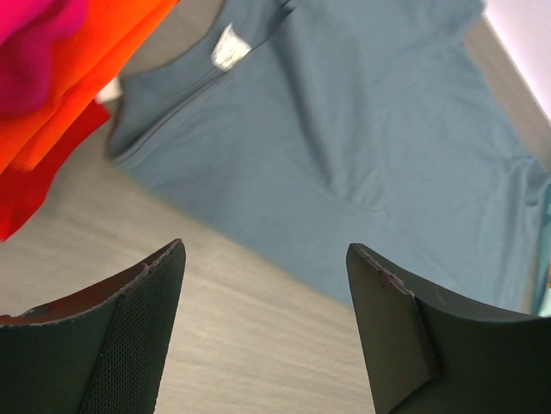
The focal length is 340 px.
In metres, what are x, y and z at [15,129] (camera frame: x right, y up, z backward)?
(-0.104, 0.032, -0.133)

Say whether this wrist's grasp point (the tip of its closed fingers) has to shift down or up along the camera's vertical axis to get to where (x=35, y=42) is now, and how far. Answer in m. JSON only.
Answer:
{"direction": "up", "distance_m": 0.074}

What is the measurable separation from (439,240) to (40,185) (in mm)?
425

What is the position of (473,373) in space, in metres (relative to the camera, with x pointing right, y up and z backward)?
(0.036, -0.030, -0.061)

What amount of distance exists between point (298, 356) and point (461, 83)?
1.318 ft

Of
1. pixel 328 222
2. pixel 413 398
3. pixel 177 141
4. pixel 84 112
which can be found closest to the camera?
pixel 413 398

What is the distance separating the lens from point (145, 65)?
0.237 meters

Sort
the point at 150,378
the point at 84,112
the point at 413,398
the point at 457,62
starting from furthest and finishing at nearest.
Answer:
the point at 457,62
the point at 84,112
the point at 150,378
the point at 413,398

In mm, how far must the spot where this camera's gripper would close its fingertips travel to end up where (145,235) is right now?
130

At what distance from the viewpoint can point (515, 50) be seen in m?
0.514

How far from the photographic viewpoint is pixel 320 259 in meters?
0.329

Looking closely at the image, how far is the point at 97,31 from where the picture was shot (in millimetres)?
140

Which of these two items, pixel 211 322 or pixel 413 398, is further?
pixel 211 322

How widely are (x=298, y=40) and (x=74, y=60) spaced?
21.6 cm

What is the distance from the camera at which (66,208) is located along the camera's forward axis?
21.5cm

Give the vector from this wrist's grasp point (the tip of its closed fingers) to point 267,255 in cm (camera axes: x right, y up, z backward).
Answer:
(-0.5, -2.3, -14.8)

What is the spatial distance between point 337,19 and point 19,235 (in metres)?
0.322

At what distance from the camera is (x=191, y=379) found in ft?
0.867

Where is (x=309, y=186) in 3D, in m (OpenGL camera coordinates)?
(0.031, 0.021, -0.319)

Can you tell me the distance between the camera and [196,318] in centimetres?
26.5

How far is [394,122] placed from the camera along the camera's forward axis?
378 mm

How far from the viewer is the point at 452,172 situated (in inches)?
17.40

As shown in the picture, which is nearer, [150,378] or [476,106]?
[150,378]

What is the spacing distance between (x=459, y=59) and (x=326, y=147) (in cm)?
26.4

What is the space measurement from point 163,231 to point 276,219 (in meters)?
0.099

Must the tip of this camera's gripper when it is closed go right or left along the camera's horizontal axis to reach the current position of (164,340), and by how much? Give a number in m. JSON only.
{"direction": "left", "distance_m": 0.037}

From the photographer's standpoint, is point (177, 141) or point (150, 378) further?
point (177, 141)
